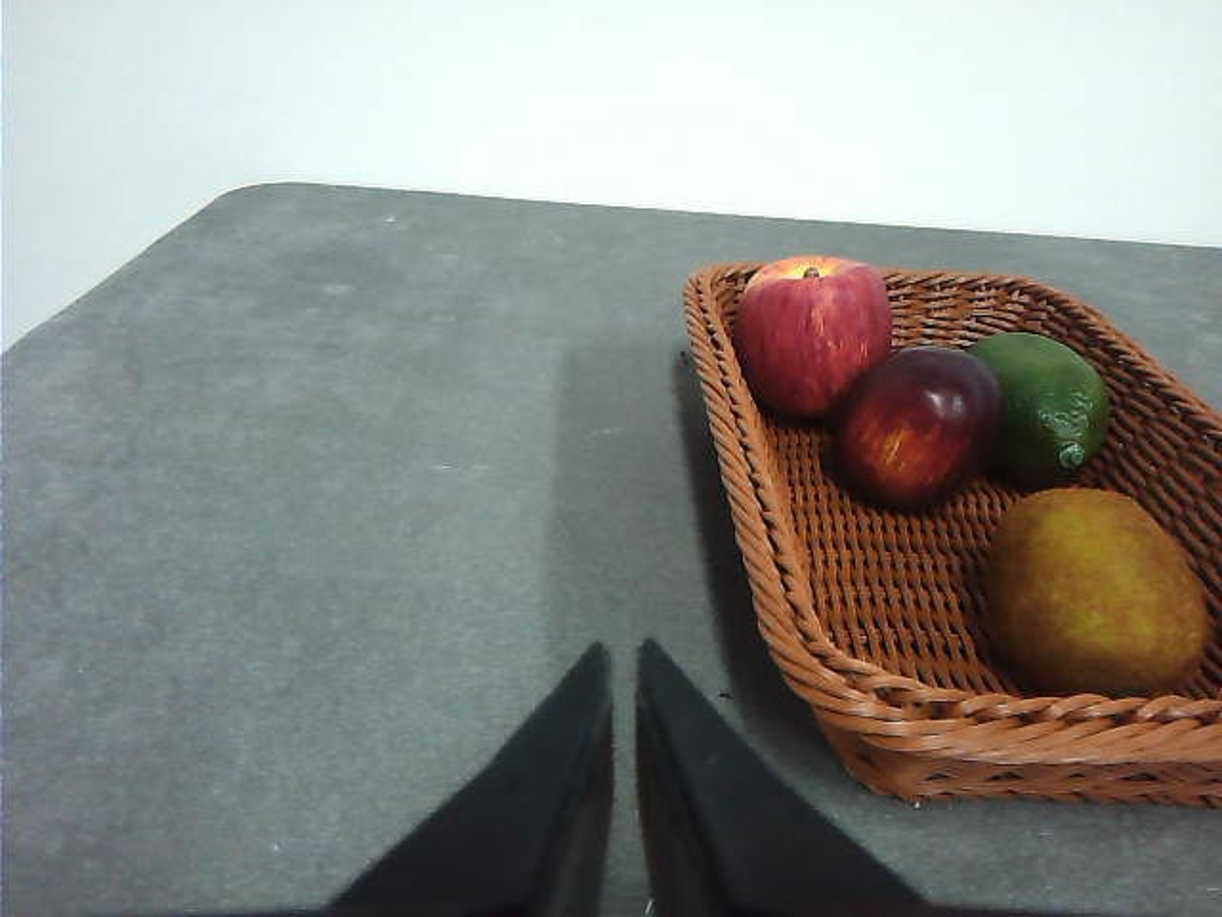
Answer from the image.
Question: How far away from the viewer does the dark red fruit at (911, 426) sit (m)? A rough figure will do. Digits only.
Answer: 0.32

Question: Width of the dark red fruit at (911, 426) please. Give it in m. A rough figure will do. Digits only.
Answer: 0.06

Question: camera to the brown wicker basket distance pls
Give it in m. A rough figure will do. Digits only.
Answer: 0.23

